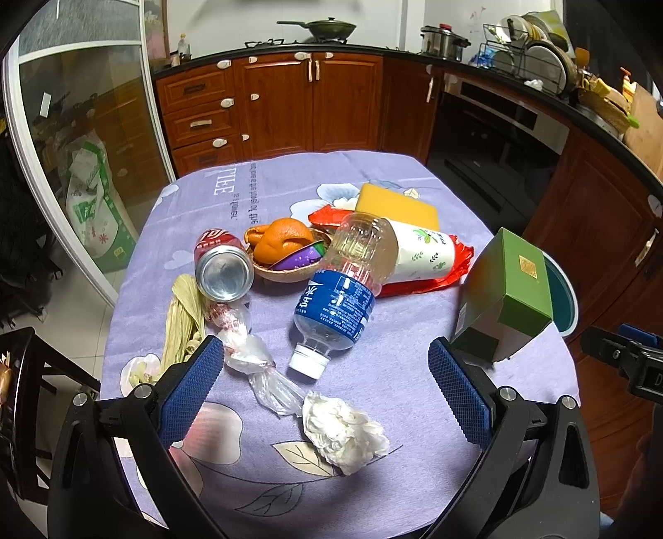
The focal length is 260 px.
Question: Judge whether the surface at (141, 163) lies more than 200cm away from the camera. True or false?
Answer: False.

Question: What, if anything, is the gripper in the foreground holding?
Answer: The gripper is open and is not holding anything.

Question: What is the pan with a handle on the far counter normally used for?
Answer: Cooking or frying food.

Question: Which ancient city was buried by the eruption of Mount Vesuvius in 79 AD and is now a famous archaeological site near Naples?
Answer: The ancient city was Pompeii.

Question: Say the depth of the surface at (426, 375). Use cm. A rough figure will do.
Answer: 22

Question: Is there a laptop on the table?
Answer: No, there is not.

